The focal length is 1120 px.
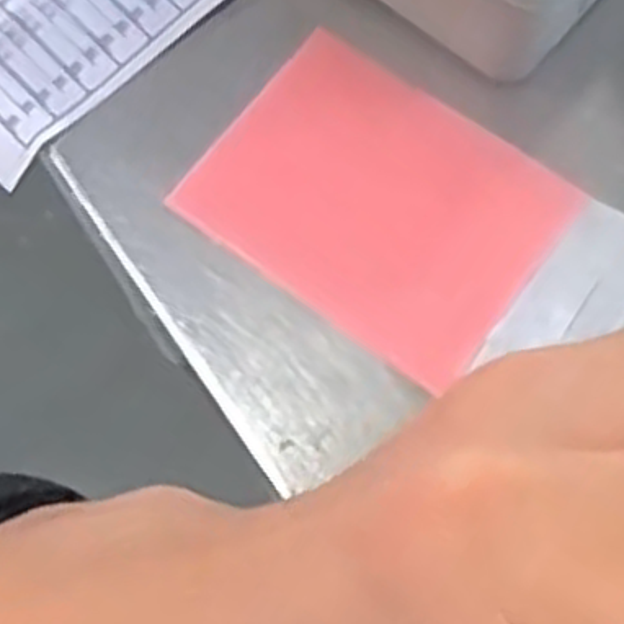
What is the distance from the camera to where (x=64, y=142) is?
0.35 metres

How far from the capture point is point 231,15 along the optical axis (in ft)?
1.17

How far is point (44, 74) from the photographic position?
1.172 feet

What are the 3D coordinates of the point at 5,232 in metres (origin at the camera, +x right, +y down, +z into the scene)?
(-0.360, -0.095, 1.369)

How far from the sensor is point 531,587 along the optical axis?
111mm

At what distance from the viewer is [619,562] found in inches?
4.21

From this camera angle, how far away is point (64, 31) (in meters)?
0.36

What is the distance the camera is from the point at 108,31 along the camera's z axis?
35.8 centimetres

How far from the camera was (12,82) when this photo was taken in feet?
1.17

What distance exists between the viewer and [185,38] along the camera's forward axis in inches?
14.05
